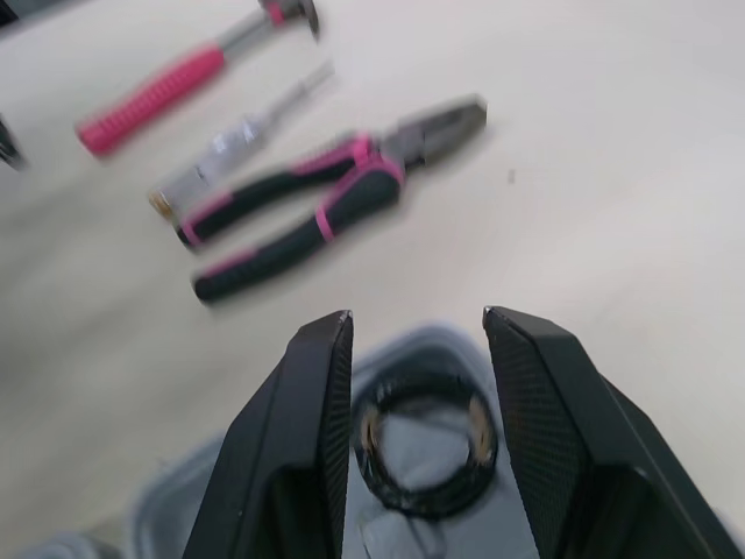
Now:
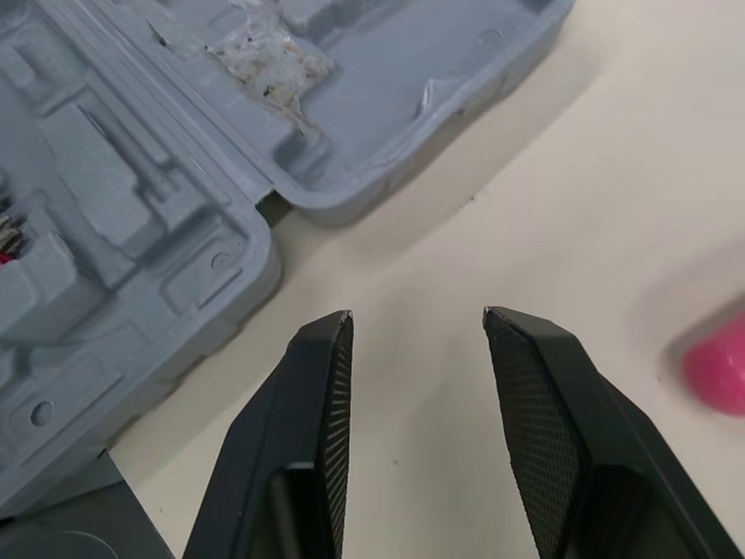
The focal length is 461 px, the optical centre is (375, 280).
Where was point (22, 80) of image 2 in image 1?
out of view
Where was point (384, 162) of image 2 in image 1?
out of view
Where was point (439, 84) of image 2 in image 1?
out of view
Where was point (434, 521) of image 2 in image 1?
out of view
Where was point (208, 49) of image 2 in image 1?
out of view
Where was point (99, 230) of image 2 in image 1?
out of view
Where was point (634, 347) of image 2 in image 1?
out of view
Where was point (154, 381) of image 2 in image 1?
out of view
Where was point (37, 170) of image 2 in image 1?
out of view
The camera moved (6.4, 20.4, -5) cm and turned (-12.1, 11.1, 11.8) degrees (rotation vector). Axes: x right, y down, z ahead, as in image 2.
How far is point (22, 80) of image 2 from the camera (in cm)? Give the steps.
Same point in image 1: out of view, so can't triangulate
Depth by eye: about 17.8 cm
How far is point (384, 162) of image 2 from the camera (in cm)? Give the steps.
Same point in image 1: out of view, so can't triangulate
Depth by eye: about 13.0 cm
